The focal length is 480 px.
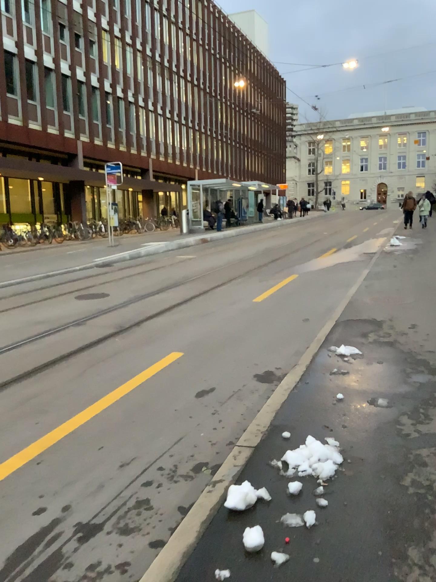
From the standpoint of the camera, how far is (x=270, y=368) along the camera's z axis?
478 centimetres

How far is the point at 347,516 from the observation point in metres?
2.34

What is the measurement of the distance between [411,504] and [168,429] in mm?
1790

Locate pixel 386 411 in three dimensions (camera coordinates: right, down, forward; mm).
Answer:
(1196, 897, 3426)

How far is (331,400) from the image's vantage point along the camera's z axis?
3711 mm

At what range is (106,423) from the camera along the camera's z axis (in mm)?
3758

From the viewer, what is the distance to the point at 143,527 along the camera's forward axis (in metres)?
2.52

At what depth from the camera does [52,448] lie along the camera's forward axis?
11.1 feet

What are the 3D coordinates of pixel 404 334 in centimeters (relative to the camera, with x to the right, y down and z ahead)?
(192, 51, 497)

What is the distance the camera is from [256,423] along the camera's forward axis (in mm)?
3502

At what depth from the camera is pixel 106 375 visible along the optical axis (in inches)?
191

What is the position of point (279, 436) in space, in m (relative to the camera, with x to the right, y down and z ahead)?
(0.41, 1.00, 3.20)

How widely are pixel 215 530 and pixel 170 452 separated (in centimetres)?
98

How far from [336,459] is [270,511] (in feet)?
2.04

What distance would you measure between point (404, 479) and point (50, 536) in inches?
73.9

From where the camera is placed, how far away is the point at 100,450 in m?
3.32
